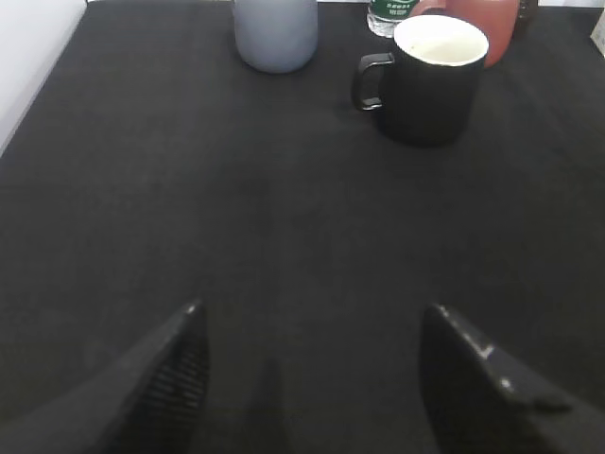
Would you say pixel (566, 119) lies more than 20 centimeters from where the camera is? yep
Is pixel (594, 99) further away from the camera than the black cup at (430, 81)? yep
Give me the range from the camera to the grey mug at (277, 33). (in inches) The camera is 18.4 inches from the grey mug at (277, 33).
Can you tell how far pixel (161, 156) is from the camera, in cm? The camera is 41.4 centimeters from pixel (161, 156).
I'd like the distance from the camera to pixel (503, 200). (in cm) 39.2 centimeters.
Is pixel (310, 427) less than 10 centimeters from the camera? nope
